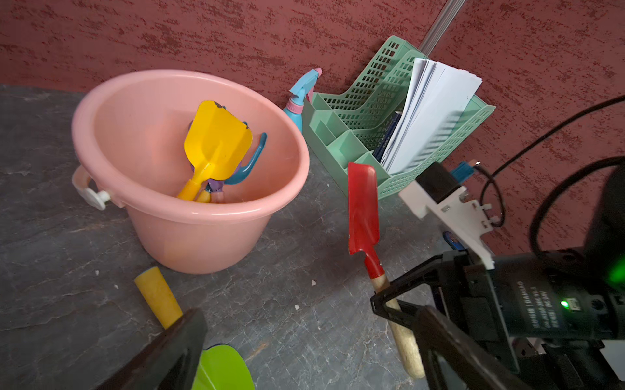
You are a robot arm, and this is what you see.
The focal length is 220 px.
(1) Is the yellow scoop at pixel column 218, row 142 less than 20 centimetres away from the gripper tips or not?
Solution: No.
